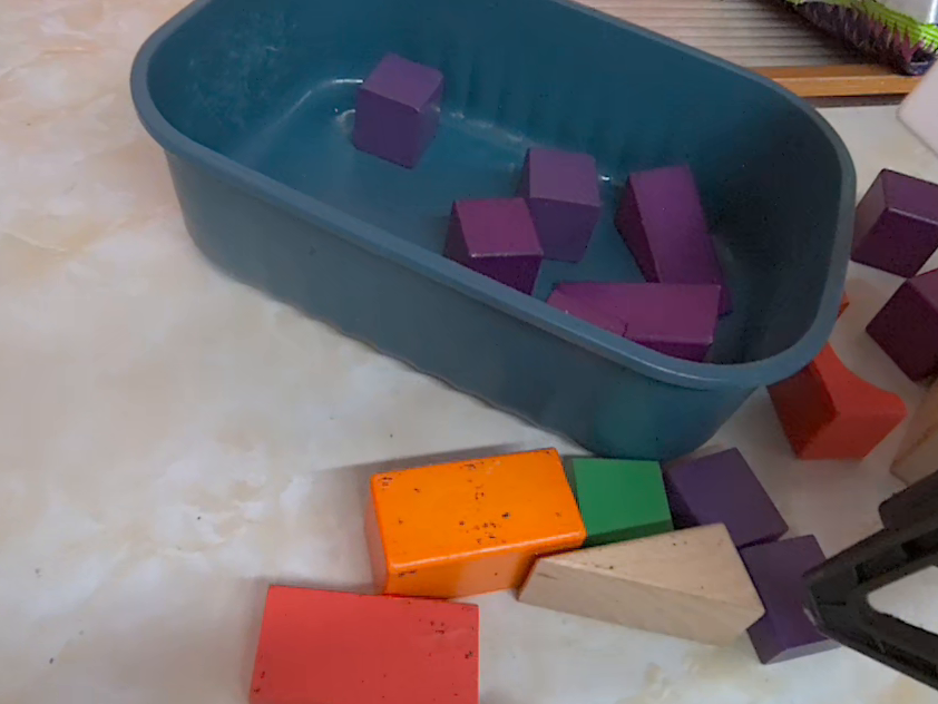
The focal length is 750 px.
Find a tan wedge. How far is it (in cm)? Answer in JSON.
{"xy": [647, 582], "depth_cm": 20.7}
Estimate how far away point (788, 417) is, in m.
0.279
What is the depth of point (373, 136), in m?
0.334
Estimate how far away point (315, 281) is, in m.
0.256
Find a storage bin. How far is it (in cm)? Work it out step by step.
Pixel: (292, 236)
Edges: (162, 26), (829, 335)
Apparent size = √((829 − 162)² + (335 − 26)²) = 735 px
Real size ≈ 24.0 cm
Distance = focal length × real size ÷ apparent size = 750 × 24.0 ÷ 735 = 24.5 cm
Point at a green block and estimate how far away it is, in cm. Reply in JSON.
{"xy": [619, 497], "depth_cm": 23.8}
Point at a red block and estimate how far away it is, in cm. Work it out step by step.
Pixel: (362, 657)
Edges: (256, 649), (479, 669)
Apparent size = √((479 − 256)² + (669 − 649)²) = 224 px
Real size ≈ 5.9 cm
Distance = focal length × real size ÷ apparent size = 750 × 5.9 ÷ 224 = 19.8 cm
